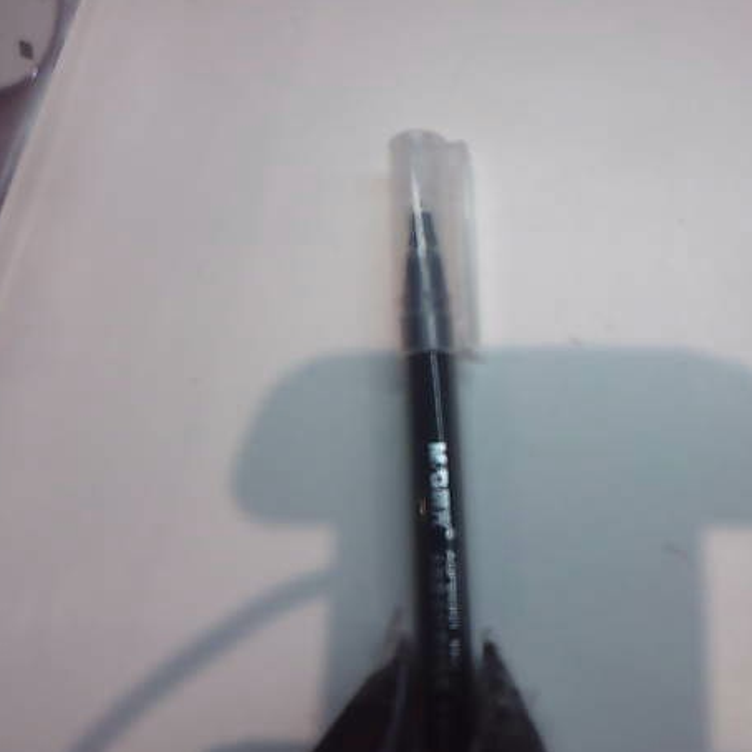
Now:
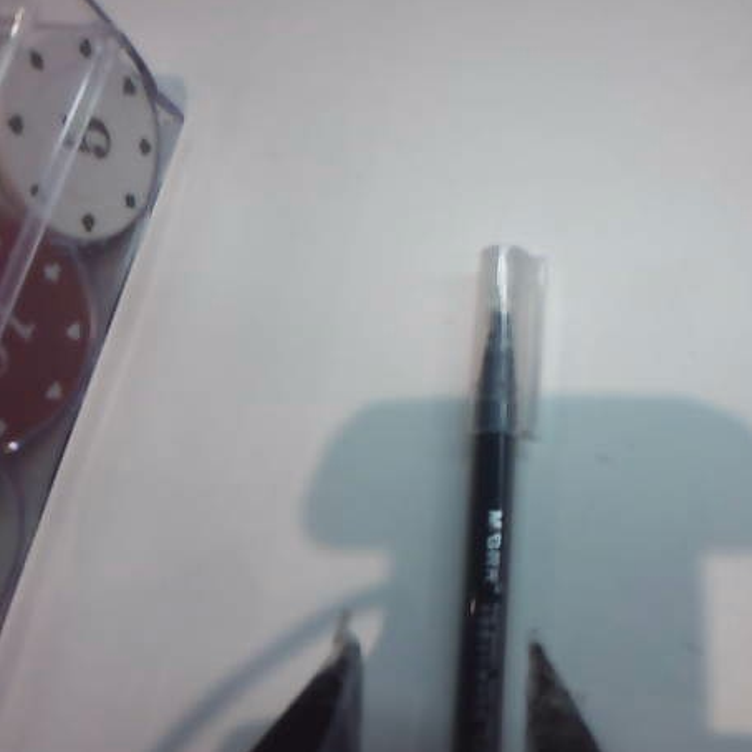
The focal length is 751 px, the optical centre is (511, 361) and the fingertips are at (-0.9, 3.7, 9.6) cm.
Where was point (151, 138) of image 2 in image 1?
out of view
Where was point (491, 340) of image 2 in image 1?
[411, 246]
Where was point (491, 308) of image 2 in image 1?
[408, 209]
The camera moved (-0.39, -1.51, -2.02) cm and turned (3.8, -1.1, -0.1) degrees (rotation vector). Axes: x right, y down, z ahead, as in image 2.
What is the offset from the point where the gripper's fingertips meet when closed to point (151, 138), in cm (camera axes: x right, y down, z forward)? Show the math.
Same point in image 1: out of view, so can't triangulate
Estimated depth ≈ 15.8 cm
Right of the camera = (x − centre x) × depth / focal length = (151 − 511) × 15.8 / 751 = -7.6 cm
Down from the camera = (y − centre y) × depth / focal length = (138 − 361) × 15.8 / 751 = -4.7 cm
From the fingertips = (right, down, depth) − fingertips = (-7.6, -4.7, 15.8) − (-0.9, 3.7, 9.6) = (-6.7, -8.4, 6.2) cm
Is that point where the fingertips would close? no
